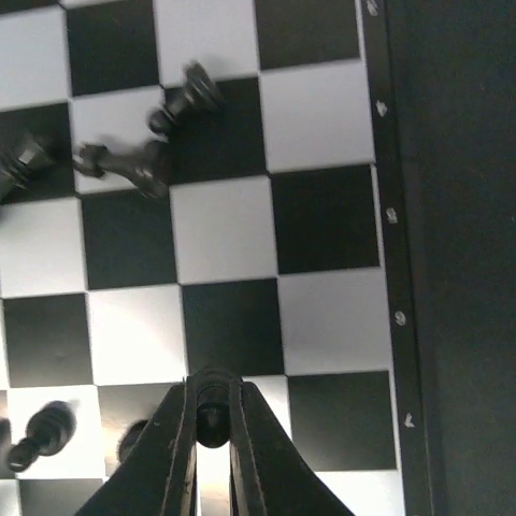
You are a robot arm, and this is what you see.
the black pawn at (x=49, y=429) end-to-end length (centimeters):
2.5
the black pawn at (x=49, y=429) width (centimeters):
1.3
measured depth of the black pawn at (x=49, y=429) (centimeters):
13.4
